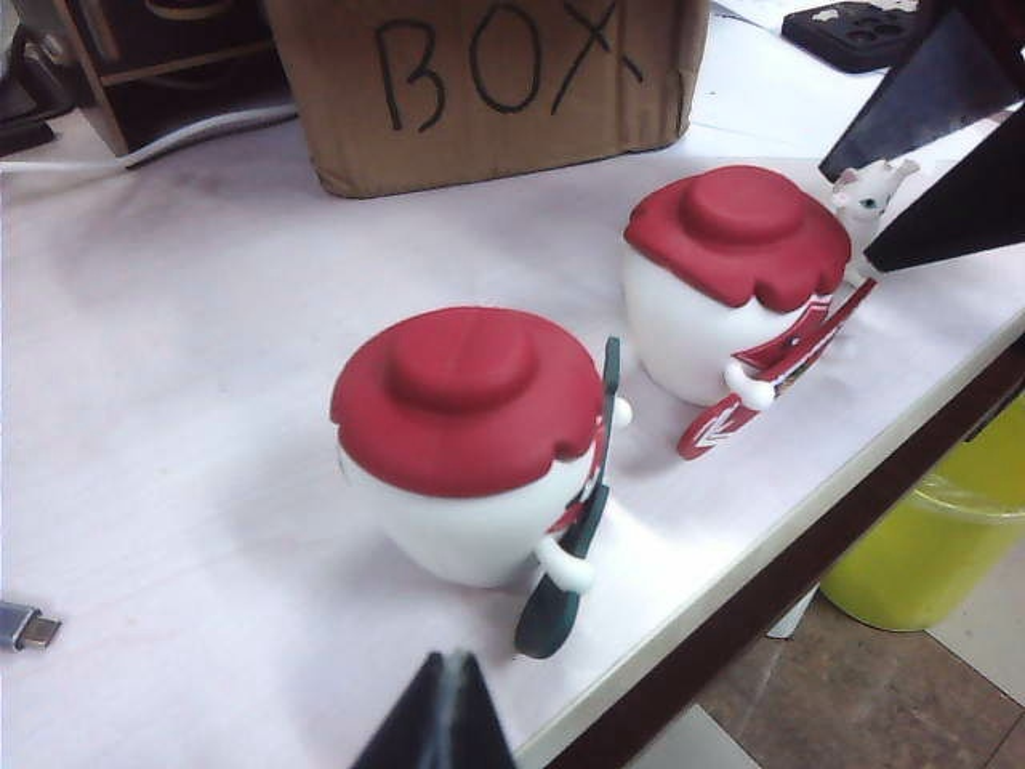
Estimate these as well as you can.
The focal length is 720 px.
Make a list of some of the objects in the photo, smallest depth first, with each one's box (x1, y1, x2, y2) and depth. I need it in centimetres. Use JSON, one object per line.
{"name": "red and white figurine", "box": [332, 308, 610, 593], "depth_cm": 15.8}
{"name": "red and white figurine", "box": [623, 165, 850, 458], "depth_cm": 20.3}
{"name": "cardboard box", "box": [267, 0, 708, 197], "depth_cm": 32.7}
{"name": "dark wooden organizer", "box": [37, 0, 288, 155], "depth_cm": 36.0}
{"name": "black phone", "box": [782, 2, 916, 74], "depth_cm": 45.1}

